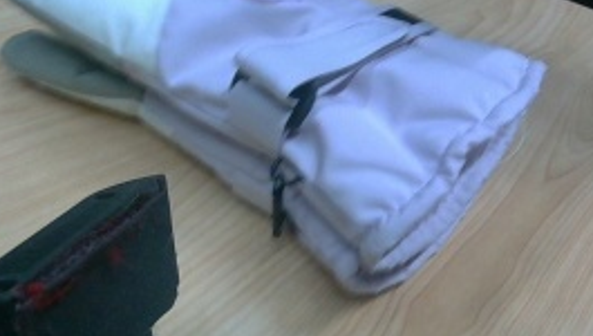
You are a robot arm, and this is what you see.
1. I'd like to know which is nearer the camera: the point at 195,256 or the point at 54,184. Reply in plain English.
Looks like the point at 195,256.
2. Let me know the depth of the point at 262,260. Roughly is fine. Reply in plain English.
About 19 centimeters.
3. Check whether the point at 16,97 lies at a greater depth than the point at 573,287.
Yes.
